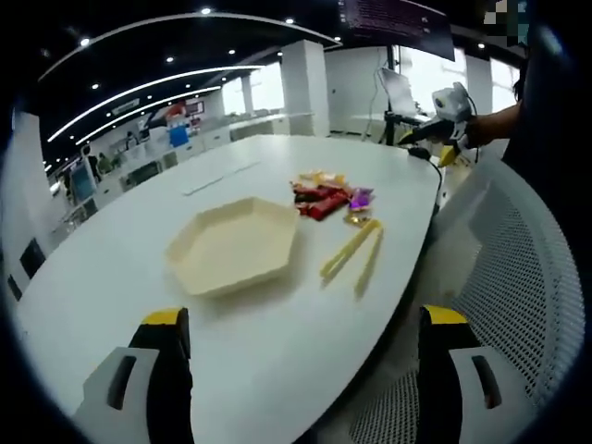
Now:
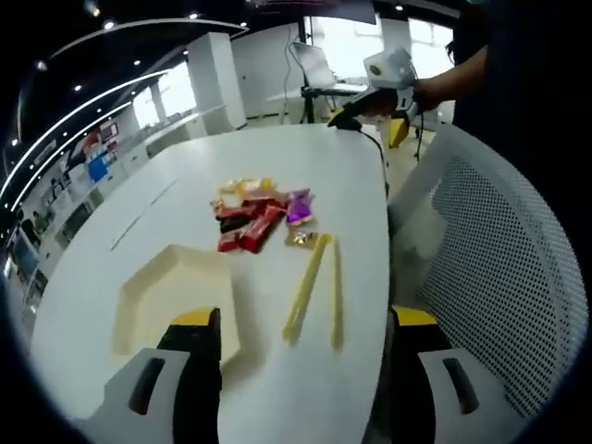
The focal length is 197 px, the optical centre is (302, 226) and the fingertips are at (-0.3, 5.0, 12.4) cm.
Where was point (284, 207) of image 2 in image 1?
[349, 197]
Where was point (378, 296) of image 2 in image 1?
[403, 272]
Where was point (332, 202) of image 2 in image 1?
[389, 203]
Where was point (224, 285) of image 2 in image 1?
[289, 233]
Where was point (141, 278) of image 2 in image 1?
[213, 215]
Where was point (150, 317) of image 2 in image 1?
[212, 245]
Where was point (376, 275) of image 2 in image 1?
[405, 258]
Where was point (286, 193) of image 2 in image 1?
[354, 188]
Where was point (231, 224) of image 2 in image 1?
[304, 198]
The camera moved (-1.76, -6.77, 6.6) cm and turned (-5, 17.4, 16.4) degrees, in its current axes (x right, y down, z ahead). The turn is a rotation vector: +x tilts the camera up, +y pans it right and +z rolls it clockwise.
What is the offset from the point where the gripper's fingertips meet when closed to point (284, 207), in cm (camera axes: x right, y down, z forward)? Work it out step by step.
In image 1: (349, 197)
Lens distortion: small
Without the rotation = (349, 197) rotated by (5, -17.4, -16.4) degrees = (277, 176)
Parallax in y = 176 − 207 = -31 px
Pixels from centre = 176 − 226 = -50 px
Depth = (focal length × move down − pixels from centre × move ahead) / parallax = (197 × (-6.77) − (-50) × 6.6) / (-31) = (-1333.69 − (-330)) / (-31) = -1003.69 / (-31) = 32.4 cm
Right of the camera = (x − centre x) × depth / focal length = (284 − 302) × 32.4 / 197 = -3.0 cm
Down from the camera = (y − centre y) × depth / focal length = (207 − 226) × 32.4 / 197 = -3.1 cm
Offset = (right, down, depth) − fingertips = (-3.0, -3.1, 32.4) − (-0.3, 5.0, 12.4) = (-2.7, -8.1, 20.0) cm
Between the fingers? no
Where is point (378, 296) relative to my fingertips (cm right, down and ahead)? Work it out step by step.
In image 1: (403, 272)
Lens distortion: too large to triangulate
Depth ≈ 19.5 cm
Right of the camera ≈ 8.4 cm
Down from the camera ≈ 7.7 cm
Offset = (right, down, depth) − fingertips = (8.4, 7.7, 19.5) − (-0.3, 5.0, 12.4) = (8.7, 2.7, 7.1) cm
Between the fingers? no
